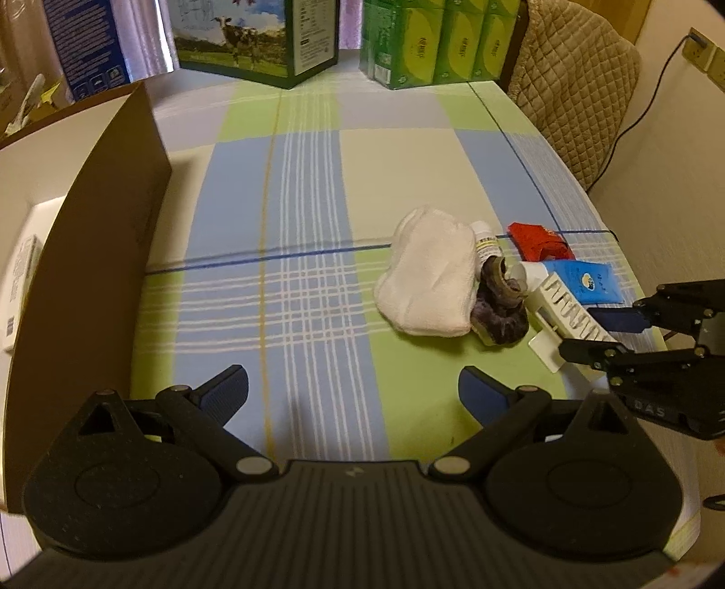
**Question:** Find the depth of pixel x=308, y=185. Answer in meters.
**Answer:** The camera is 0.32 meters from pixel x=308, y=185.

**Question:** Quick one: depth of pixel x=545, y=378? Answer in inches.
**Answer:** Roughly 9 inches.

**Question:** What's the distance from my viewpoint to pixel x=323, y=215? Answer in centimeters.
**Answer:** 30 centimeters, roughly.

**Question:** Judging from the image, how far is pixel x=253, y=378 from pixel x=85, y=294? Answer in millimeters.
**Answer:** The distance is about 125 millimeters.

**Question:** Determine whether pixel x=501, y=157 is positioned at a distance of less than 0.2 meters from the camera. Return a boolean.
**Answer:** false

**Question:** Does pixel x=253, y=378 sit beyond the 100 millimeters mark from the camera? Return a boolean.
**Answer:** true

